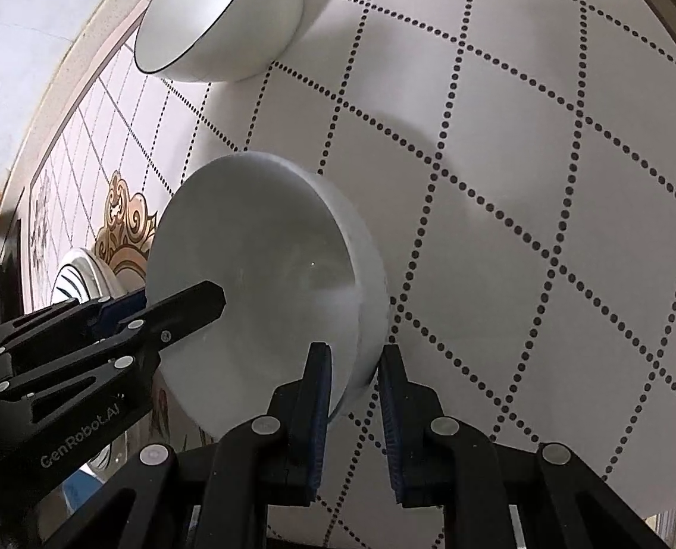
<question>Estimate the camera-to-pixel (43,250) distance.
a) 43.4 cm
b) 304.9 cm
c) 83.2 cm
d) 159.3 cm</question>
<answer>a)</answer>
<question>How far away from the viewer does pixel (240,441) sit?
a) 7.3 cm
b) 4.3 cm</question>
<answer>a)</answer>
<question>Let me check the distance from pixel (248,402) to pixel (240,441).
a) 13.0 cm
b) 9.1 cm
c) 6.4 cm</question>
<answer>b)</answer>
